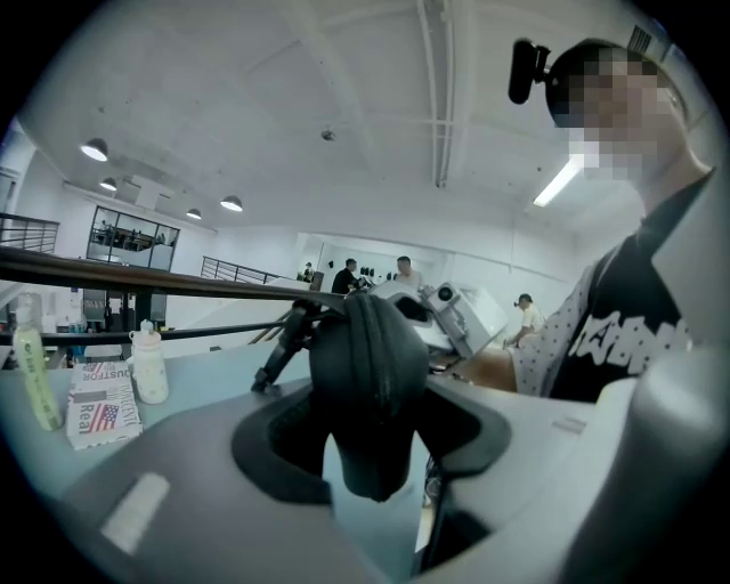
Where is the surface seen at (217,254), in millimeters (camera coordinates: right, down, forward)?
(-5458, -1269, 4856)

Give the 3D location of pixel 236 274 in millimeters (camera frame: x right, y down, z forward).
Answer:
(-4109, -498, 4479)

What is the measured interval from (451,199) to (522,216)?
148.4 centimetres

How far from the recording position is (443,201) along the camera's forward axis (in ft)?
9.72

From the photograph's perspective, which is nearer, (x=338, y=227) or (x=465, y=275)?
(x=465, y=275)

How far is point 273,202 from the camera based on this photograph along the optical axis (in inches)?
154.92

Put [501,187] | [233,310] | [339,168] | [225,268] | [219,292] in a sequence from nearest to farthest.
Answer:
[219,292] → [233,310] → [501,187] → [339,168] → [225,268]

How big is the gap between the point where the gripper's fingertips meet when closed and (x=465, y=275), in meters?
3.23

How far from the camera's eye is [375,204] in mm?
3297

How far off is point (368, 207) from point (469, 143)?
84.36 inches

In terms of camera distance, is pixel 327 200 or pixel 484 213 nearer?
pixel 484 213

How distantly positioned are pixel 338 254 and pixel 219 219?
4.41 m

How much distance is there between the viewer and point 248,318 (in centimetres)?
211.4

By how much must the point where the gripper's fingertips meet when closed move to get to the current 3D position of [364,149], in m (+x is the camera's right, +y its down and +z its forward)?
(-0.122, -2.555, 2.443)

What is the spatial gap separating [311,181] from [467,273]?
13.116 ft

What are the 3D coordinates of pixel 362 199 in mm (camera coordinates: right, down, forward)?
(-182, -1930, 3363)

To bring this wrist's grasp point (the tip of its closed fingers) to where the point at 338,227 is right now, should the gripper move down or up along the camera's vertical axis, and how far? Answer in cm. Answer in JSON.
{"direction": "up", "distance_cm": 139.8}

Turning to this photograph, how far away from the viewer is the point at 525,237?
2.52m

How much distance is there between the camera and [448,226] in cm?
293.9

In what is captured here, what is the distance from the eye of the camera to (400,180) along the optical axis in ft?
10.38

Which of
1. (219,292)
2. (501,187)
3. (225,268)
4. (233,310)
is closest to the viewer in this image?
(219,292)

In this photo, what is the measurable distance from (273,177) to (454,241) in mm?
4823

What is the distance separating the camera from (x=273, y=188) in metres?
3.94

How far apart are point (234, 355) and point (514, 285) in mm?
3756

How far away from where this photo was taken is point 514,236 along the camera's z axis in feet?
8.46

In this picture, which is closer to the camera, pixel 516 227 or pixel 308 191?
pixel 516 227

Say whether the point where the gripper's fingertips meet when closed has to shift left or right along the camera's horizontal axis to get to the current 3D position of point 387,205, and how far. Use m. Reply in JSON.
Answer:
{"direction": "right", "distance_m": 0.322}
